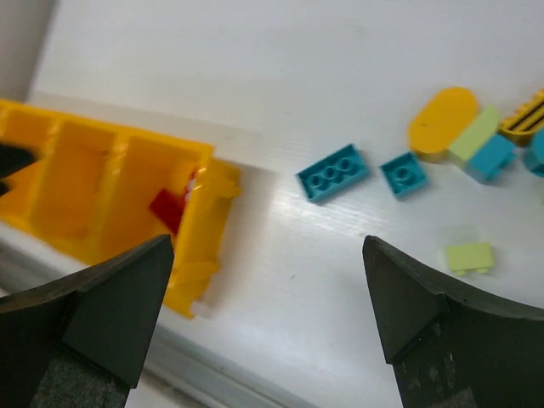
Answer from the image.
Hmm, which would you say is smaller in real life, the teal brick near x=333, y=172 or the light green brick near x=469, y=256?
A: the light green brick
B: the teal brick
A
I need to know whether the small teal square is too wide for fingers that open to 0.02 meters. Is it?
A: No
B: Yes
B
in this photo, which way does the teal brick near x=333, y=172 have to slide to end up at the tray near x=201, y=223: right or left?
A: left
B: right
A
In the picture, is the teal brick near x=333, y=172 further left or further right than the light green brick near x=469, y=256?
A: left
B: right
A
To get to the tray near x=201, y=223, must the small teal square move right or left in the picture?
A: left
B: right
A
